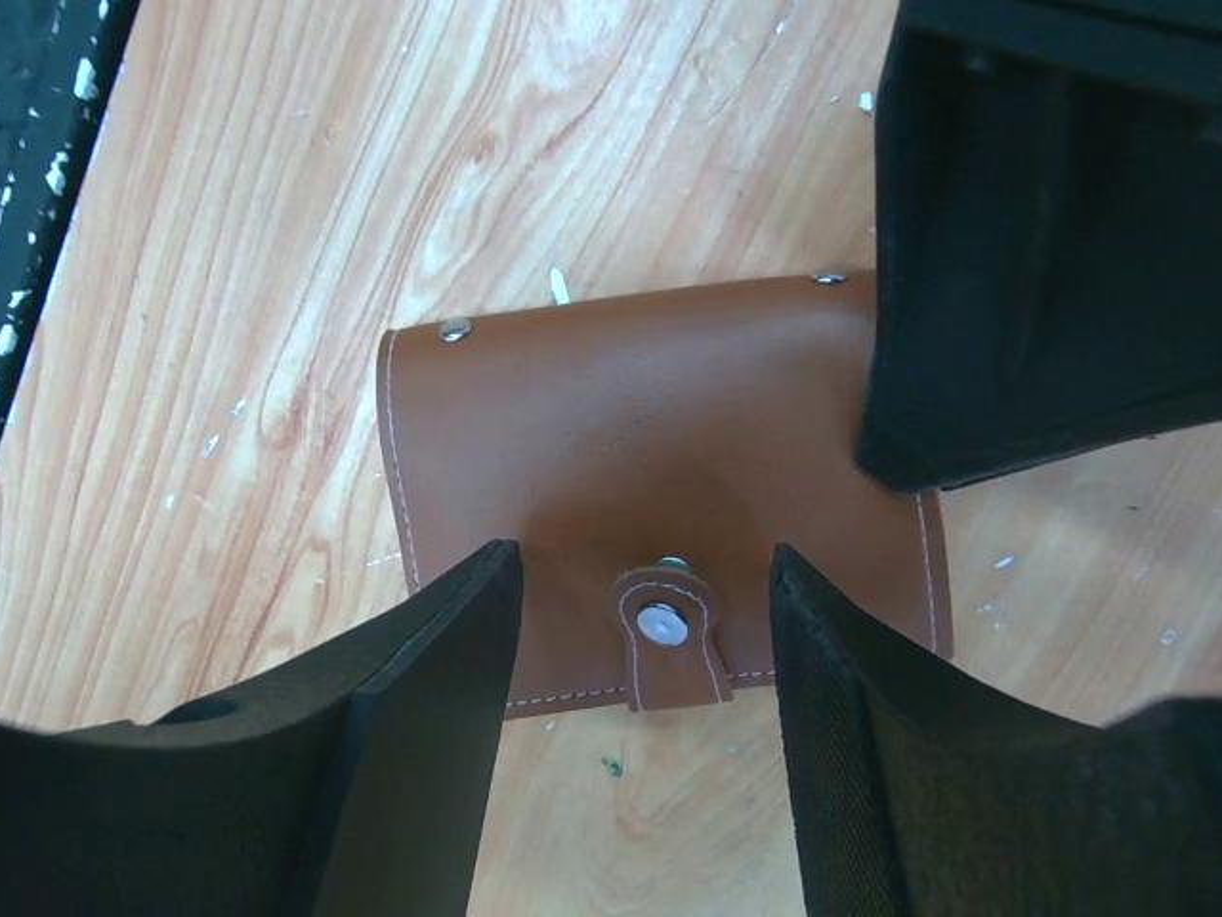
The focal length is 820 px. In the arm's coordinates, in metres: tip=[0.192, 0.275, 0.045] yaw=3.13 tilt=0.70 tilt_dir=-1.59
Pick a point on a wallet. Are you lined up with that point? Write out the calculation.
Wallet: at (632, 409)
Going straight down, the gripper lands at: (639, 551)
Offset right in the picture ≈ 0.000 m
Offset up in the picture ≈ 0.027 m
Picture right, in the arm's axes = (cos(yaw), sin(yaw)) = (cos(3.13), sin(3.13)) = (-1.000, 0.012)
Picture up, in the arm's axes = (-sin(yaw), cos(yaw)) = (-0.012, -1.000)
Move = offset right × picture right + offset up × picture up = 0.000 × (-1.000, 0.012) + 0.027 × (-0.012, -1.000) = (0.000, -0.027) m
Target = tip + move = (0.192, 0.275) + (0.000, -0.027) = (0.192, 0.248) m
Distance to move = √(0.000² + (-0.027)²) = 0.027 m
Lined up (within 0.02 m)? 0.027 ≥ 0.02, so no
